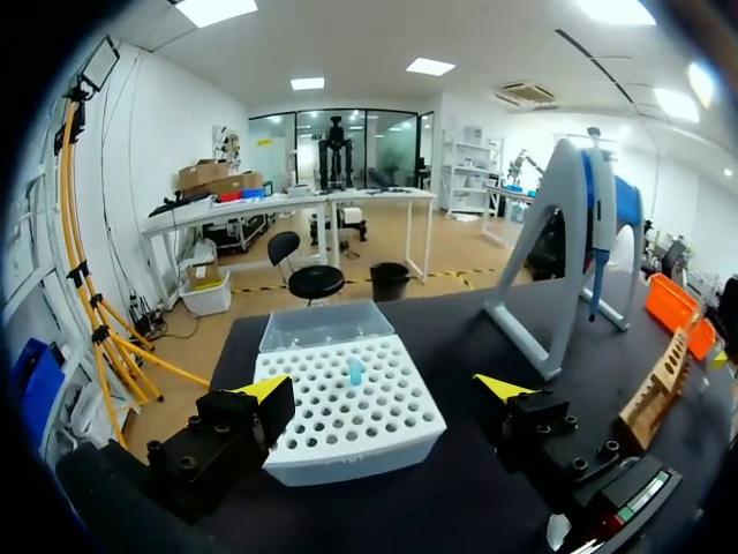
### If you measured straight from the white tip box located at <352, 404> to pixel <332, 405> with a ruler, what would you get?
1.4 centimeters

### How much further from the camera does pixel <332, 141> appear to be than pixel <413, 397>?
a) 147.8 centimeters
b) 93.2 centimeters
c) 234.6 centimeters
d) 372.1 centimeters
c)

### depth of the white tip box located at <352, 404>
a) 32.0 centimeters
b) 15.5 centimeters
b)

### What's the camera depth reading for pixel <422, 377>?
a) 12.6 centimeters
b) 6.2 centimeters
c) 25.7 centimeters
c)

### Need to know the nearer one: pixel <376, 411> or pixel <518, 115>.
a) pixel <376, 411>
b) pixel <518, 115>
a)

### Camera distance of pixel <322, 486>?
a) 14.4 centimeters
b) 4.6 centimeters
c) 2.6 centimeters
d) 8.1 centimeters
a)

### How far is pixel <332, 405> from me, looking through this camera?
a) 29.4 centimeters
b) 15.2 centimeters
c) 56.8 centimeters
b)

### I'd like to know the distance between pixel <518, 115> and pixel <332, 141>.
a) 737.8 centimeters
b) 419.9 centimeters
b)

